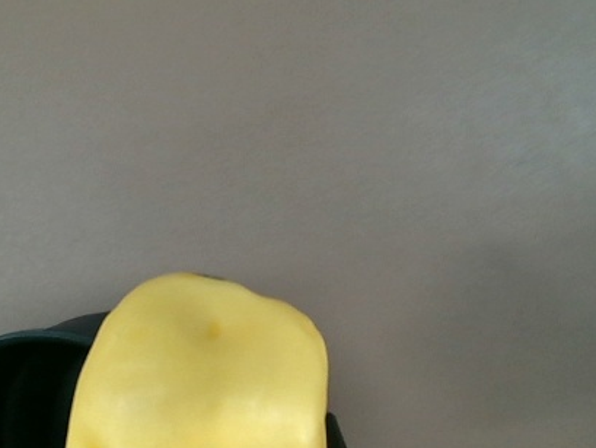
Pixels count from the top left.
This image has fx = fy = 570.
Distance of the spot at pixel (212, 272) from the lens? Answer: 32.5 cm.
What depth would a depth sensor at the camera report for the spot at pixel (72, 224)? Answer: 33.1 cm.
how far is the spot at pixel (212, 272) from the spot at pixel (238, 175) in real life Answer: 5.8 cm.
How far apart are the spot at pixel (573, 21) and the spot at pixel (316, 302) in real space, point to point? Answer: 20.2 cm.
